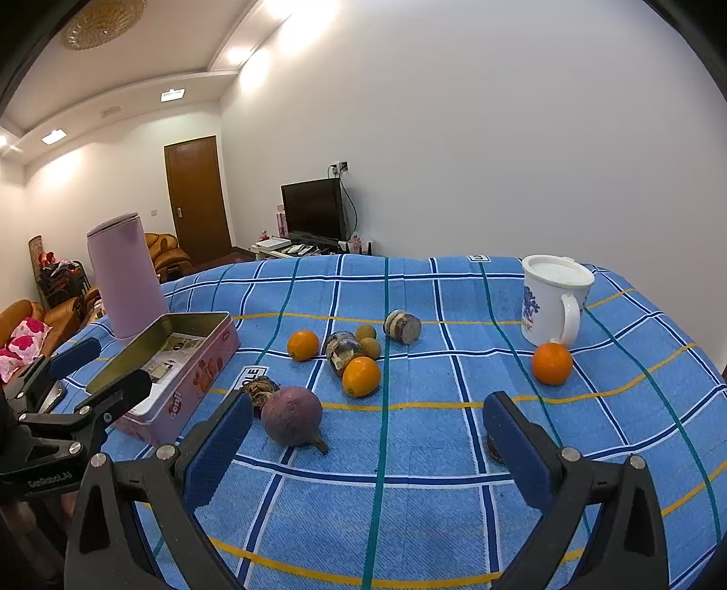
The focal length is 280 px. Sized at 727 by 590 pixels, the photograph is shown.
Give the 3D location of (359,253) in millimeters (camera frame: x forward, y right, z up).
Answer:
(1688, -45, 368)

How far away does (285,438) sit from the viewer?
0.638 ft

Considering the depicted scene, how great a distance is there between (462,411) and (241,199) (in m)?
3.93

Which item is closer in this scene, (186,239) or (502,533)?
(502,533)

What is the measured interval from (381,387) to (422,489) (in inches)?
4.66

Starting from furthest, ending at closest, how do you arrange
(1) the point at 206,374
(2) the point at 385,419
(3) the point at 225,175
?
1. (3) the point at 225,175
2. (1) the point at 206,374
3. (2) the point at 385,419

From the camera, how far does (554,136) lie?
777 mm

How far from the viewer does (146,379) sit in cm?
11.7

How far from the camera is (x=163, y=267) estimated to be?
2714 mm

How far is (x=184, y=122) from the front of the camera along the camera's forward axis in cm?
284.6

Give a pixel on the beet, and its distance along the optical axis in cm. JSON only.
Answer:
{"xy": [291, 420], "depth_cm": 19.3}

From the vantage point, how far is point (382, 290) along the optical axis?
0.42 m

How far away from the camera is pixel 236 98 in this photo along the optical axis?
2567 mm

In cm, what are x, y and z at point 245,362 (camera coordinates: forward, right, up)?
(31.9, -15.1, -6.2)

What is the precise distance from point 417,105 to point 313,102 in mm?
999

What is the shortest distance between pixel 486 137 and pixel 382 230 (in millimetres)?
884

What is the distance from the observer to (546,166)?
2.838 feet

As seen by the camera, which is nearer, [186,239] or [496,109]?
[496,109]

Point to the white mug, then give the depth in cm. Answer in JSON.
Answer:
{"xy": [551, 299], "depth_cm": 26.3}
